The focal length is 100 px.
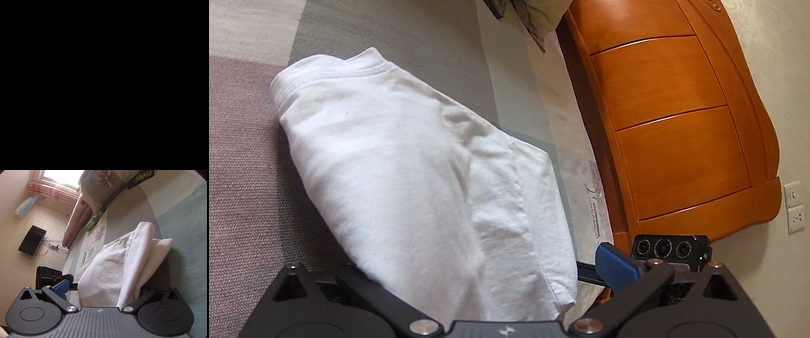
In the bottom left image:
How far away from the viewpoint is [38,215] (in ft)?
6.874

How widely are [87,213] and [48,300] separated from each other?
3.324 feet

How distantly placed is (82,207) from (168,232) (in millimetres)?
874

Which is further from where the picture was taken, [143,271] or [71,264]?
[71,264]

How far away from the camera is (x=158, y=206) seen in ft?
0.592

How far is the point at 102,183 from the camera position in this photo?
416 mm

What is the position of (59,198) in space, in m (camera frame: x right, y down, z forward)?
(-1.206, -1.788, 2.257)

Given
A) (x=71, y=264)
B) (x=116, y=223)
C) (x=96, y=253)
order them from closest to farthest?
(x=116, y=223) → (x=96, y=253) → (x=71, y=264)

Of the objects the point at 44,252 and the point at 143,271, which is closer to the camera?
the point at 143,271

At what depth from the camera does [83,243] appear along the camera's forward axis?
740 millimetres

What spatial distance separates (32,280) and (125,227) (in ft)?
6.676

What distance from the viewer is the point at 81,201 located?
784 millimetres

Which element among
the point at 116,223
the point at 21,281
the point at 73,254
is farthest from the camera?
the point at 21,281

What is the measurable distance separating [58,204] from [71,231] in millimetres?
1946

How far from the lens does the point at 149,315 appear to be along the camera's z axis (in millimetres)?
46

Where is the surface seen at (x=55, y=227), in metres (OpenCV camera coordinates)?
(-1.209, -0.831, 2.280)

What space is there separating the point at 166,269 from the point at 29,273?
7.138 ft

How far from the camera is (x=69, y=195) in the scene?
7.029 feet

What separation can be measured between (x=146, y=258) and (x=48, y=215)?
2.937 m

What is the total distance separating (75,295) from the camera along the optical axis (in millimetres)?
483

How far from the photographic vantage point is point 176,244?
126mm

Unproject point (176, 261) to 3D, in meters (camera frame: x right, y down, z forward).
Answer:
(0.122, 0.004, 0.118)

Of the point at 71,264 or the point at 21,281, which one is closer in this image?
the point at 71,264
